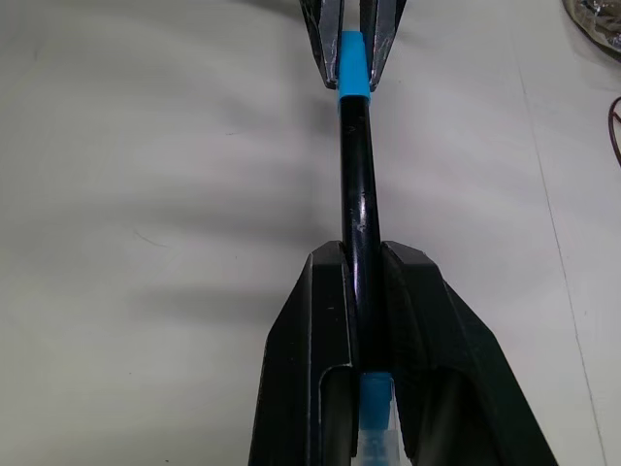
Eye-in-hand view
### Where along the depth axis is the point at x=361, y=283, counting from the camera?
87 mm

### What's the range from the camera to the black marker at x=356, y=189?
98 mm

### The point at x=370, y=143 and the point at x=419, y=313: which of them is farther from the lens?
The point at x=370, y=143

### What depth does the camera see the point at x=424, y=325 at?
64 mm

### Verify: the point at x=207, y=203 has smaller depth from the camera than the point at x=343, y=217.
No

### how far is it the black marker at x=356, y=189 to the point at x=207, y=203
102 mm

